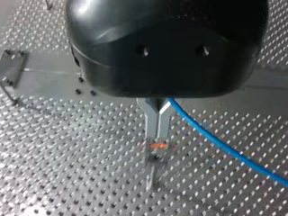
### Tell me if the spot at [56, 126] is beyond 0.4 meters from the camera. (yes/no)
Yes.

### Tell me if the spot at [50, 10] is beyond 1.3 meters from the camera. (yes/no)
No.

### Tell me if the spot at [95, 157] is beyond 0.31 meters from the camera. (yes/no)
Yes.

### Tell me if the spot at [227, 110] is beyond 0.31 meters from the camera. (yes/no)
Yes.

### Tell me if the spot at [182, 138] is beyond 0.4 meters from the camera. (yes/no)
Yes.

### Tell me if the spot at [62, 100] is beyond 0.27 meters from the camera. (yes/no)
Yes.

